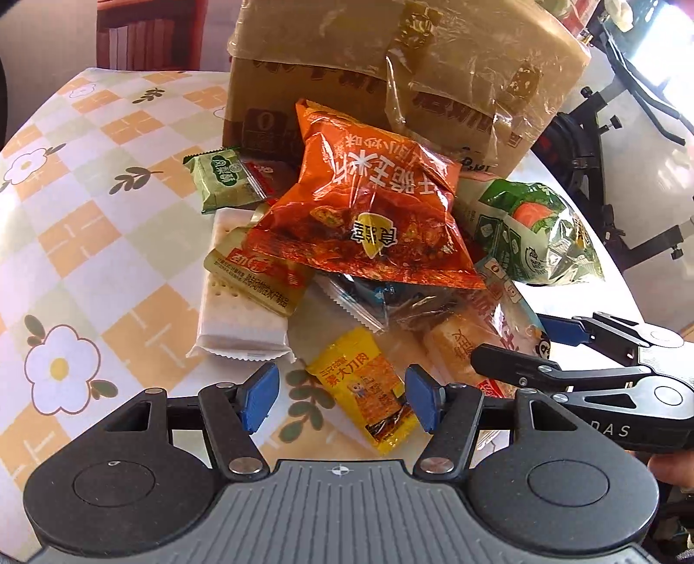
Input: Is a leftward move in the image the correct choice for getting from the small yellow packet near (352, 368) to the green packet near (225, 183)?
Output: Yes.
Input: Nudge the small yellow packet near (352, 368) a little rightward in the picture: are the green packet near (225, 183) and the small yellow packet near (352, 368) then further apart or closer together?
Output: Further apart.
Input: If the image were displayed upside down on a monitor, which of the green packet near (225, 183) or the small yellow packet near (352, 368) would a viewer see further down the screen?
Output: The green packet.
